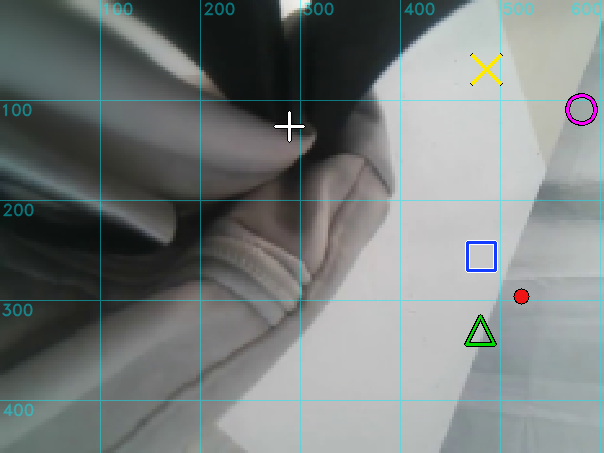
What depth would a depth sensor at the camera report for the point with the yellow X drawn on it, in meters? 0.644 meters.
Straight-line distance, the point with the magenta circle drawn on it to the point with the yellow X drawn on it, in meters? 0.472 meters.
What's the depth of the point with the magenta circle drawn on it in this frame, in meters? 0.979 meters.
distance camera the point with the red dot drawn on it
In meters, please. 0.719 meters.
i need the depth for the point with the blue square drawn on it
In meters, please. 0.633 meters.
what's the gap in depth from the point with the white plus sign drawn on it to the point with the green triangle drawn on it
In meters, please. 0.526 meters.
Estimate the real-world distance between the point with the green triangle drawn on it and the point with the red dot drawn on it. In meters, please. 0.139 meters.
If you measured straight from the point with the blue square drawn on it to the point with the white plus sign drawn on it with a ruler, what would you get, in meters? 0.588 meters.
